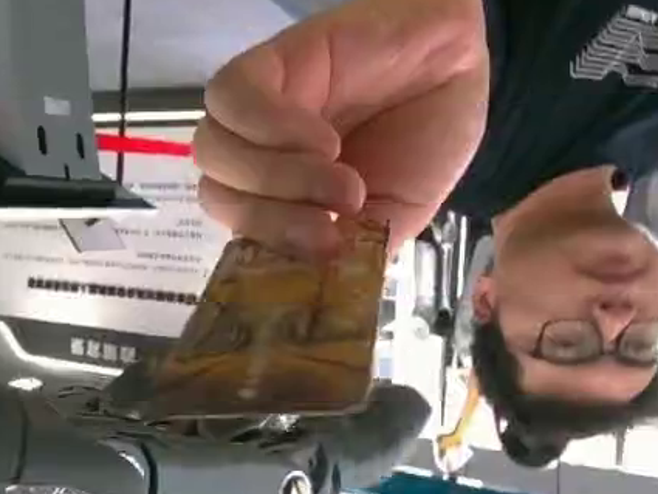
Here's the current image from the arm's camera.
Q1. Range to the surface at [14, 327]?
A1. Close to 571.7 cm.

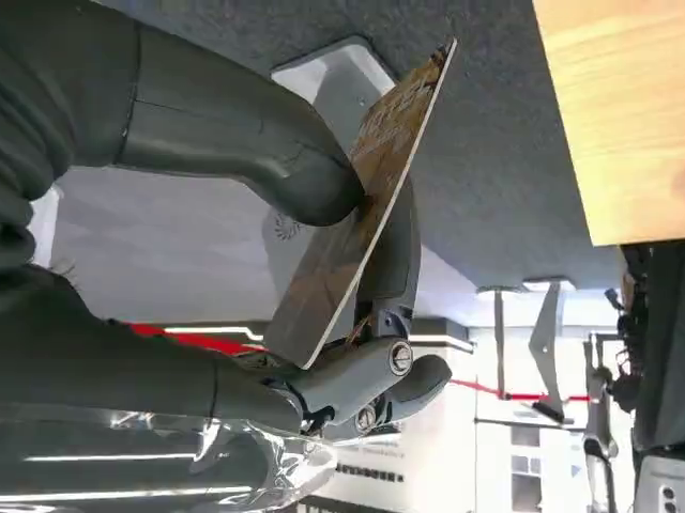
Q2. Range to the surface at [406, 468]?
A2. Close to 483.1 cm.

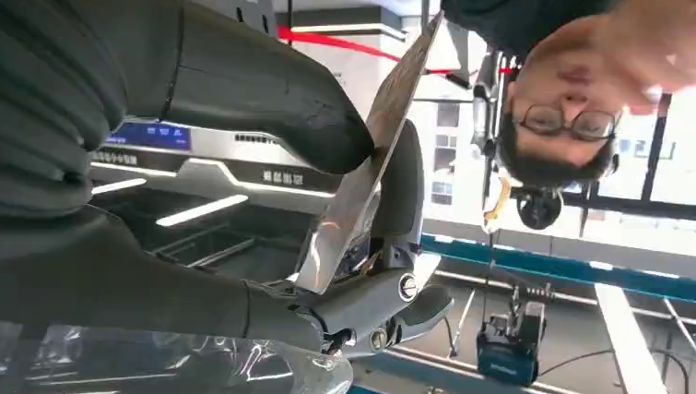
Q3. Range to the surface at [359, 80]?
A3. Close to 504.2 cm.

